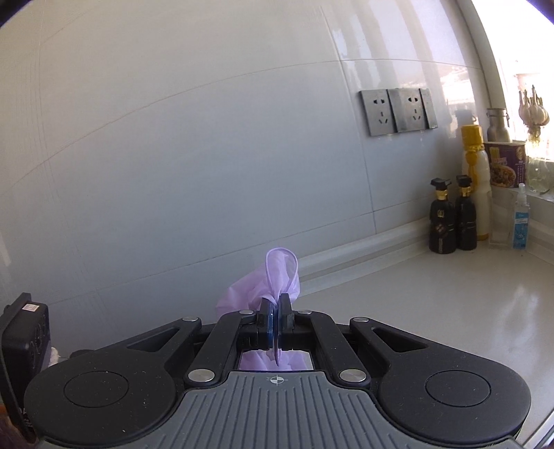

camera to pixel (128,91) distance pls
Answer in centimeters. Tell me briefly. Roughly 33.7 cm.
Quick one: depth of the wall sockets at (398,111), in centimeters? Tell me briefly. Maybe 41.2 cm.
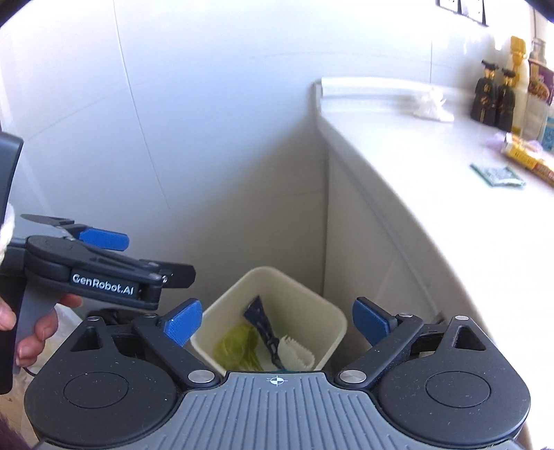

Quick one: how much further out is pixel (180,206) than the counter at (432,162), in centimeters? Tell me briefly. 26.8 cm farther.
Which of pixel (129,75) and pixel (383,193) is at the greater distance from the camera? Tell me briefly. Probably pixel (129,75).
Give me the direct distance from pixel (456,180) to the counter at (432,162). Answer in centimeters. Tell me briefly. I get 4.3 cm.
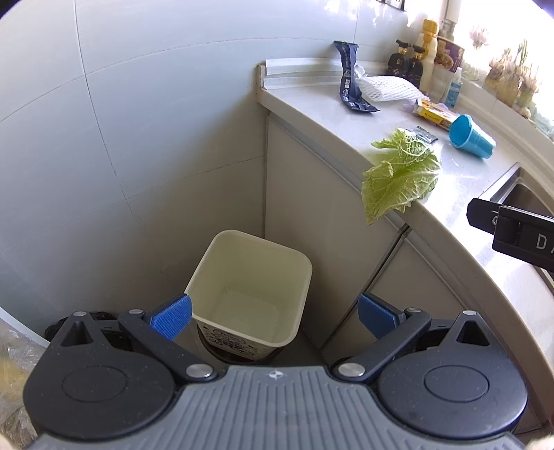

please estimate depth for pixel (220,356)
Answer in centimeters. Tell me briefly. The depth is 62.1 cm.
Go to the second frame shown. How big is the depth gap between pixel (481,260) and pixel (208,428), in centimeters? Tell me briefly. Estimated 11.4 cm.
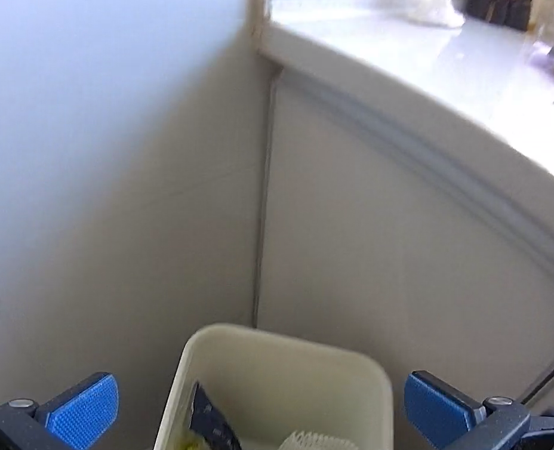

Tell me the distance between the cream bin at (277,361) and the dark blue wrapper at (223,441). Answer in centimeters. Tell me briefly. 11.0 cm or so.
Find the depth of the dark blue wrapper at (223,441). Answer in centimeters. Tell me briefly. The depth is 43.0 cm.
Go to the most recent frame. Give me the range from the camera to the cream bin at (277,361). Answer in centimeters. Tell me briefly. The cream bin at (277,361) sits about 43.9 cm away.
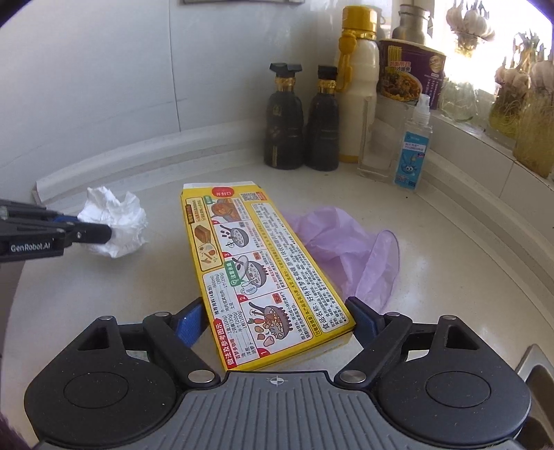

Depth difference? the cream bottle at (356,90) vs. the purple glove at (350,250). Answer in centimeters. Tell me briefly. 9.2 cm farther.
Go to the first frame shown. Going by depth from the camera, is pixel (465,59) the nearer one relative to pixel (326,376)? no
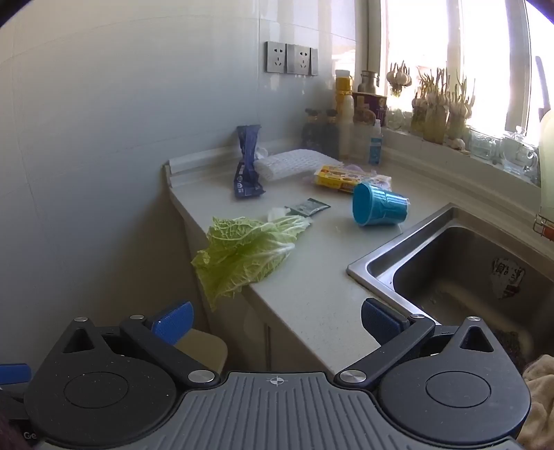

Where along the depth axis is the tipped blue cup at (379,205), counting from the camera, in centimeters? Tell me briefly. The tipped blue cup at (379,205) sits about 38.0 cm away.
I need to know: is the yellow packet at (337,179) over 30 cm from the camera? yes
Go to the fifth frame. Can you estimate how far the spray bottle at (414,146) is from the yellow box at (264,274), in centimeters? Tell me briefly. 28.1 cm
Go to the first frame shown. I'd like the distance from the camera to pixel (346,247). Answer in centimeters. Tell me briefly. Maybe 48.2 cm.
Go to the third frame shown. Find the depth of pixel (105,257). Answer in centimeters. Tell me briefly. Pixel (105,257) sits about 55.6 cm away.
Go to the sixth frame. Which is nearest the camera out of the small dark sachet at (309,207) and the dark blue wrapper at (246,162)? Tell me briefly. The small dark sachet is in front.
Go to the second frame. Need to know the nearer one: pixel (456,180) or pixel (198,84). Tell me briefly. I'd say pixel (456,180).
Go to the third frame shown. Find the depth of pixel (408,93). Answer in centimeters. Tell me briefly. Roughly 47.4 cm from the viewpoint.
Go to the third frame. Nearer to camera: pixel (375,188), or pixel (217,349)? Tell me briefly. Closer: pixel (375,188)
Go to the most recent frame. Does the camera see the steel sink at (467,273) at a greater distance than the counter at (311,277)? yes
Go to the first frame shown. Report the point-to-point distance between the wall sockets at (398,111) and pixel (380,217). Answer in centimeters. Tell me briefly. Estimated: 21.7 cm.
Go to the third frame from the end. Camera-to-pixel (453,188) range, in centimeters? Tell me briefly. Estimated at 30.1 cm.
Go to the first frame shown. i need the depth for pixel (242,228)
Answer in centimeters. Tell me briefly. Close to 44.4 cm.
